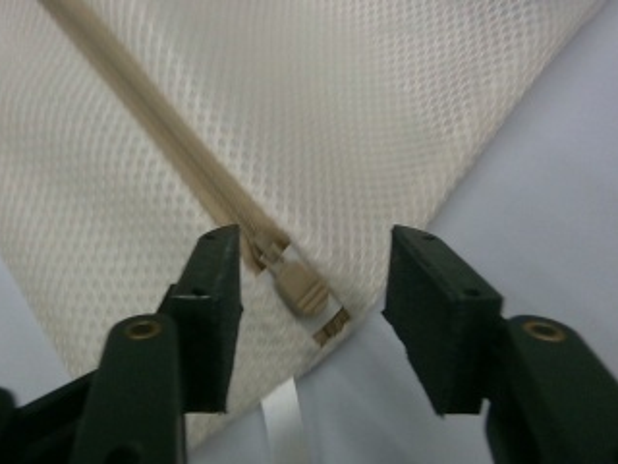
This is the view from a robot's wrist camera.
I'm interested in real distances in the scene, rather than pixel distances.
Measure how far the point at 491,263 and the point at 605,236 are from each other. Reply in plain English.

Straight-line distance, the point at 491,263 to the point at 605,236: 0.042 m.

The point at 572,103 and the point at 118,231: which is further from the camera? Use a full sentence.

When the point at 572,103 and the point at 118,231 are compared by camera distance, the farther is the point at 572,103.

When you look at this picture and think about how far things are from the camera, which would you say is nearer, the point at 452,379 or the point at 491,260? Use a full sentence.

Looking at the point at 452,379 and the point at 491,260, what sits nearer the lens is the point at 452,379.

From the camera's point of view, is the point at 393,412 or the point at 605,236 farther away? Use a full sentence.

Of the point at 605,236 and the point at 393,412, the camera is farther from the point at 605,236.

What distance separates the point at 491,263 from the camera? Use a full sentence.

Along the camera's viewing axis, the point at 491,263 is 0.141 m out.

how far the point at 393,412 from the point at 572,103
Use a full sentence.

The distance separating the point at 393,412 and the point at 572,103 is roughly 0.138 m.

